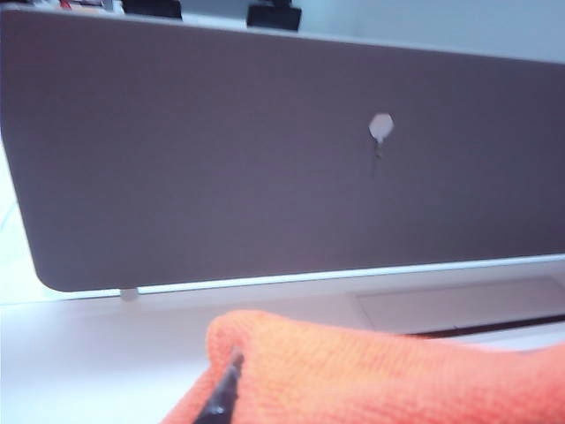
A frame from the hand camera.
Depth-wise, which is further back, the spot at pixel x=500, y=17 or the spot at pixel x=442, y=151? -> the spot at pixel x=500, y=17
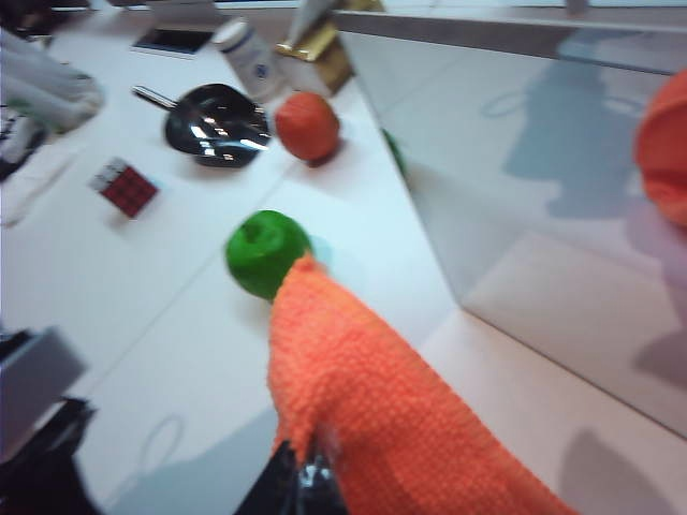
Depth-wise, which is further back, the spot at pixel x=495, y=243 or the spot at pixel x=104, y=409? -> the spot at pixel x=104, y=409
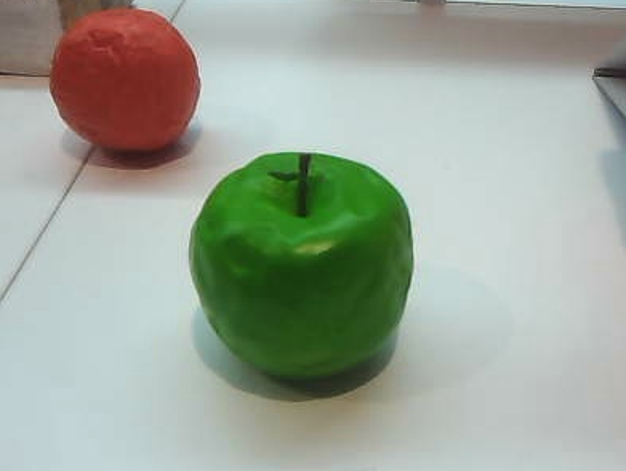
Depth-wise, which is further back, the spot at pixel x=410, y=18 or the spot at pixel x=170, y=460? -> the spot at pixel x=410, y=18
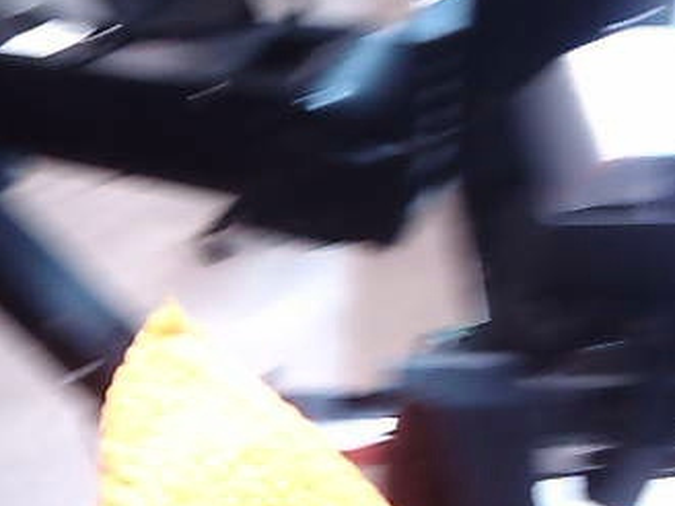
Depth-wise, which is further back, the spot at pixel x=566, y=21 or the spot at pixel x=606, y=165? -> the spot at pixel x=566, y=21
